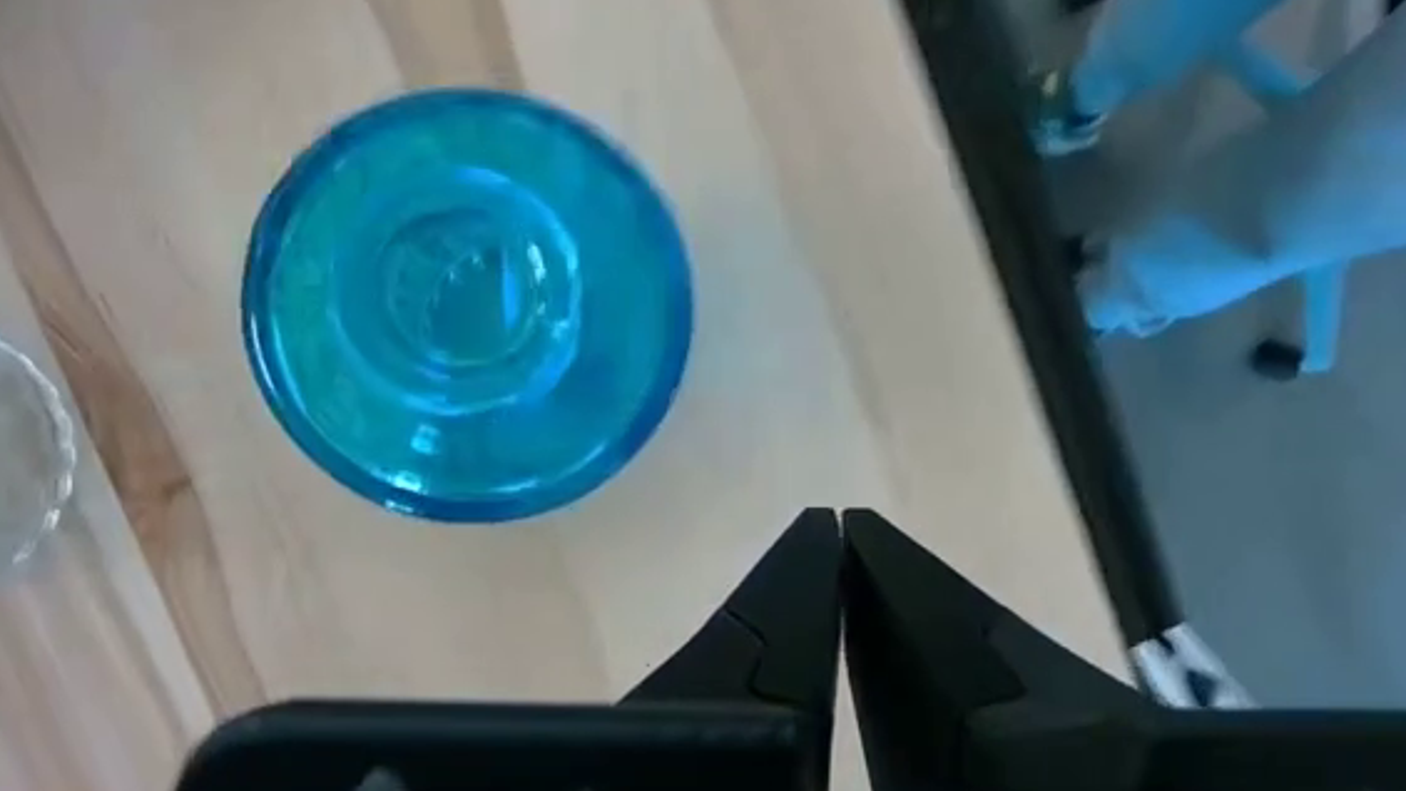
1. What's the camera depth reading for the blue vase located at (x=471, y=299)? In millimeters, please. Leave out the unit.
127
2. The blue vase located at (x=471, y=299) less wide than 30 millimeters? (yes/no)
No
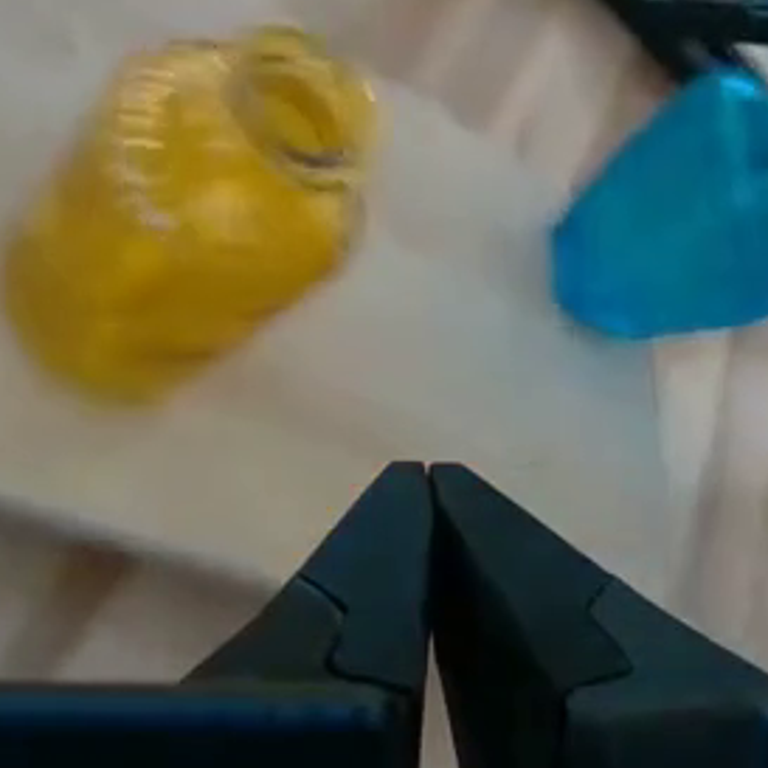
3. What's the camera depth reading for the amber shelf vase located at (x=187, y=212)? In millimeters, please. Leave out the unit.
172
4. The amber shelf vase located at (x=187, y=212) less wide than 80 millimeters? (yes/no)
Yes
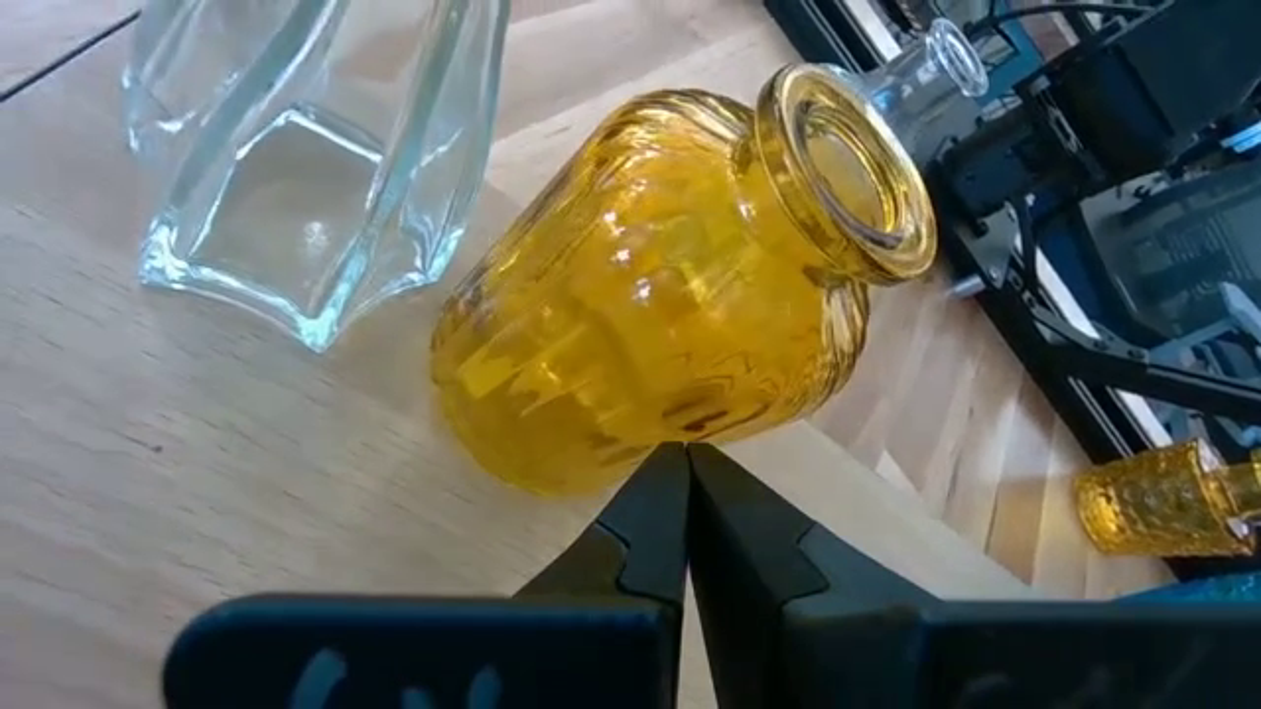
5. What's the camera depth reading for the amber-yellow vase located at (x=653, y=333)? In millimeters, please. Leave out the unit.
109
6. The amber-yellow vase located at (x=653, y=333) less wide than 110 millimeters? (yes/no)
Yes
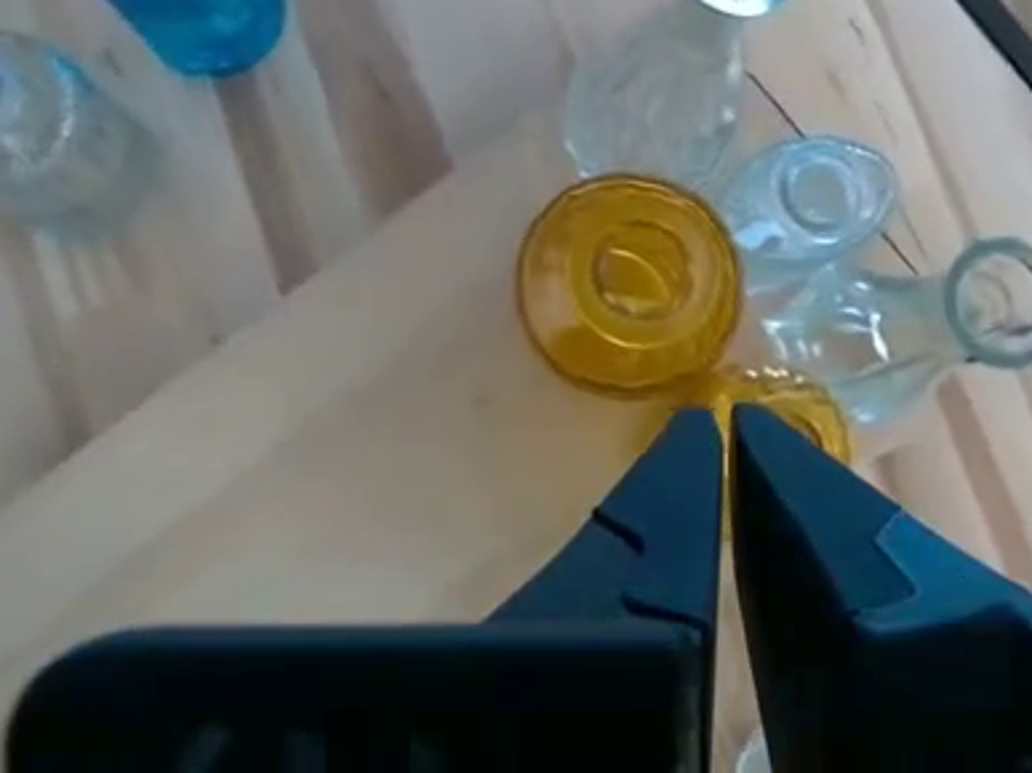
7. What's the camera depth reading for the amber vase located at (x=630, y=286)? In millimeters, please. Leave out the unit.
257
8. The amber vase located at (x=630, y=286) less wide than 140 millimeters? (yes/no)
Yes
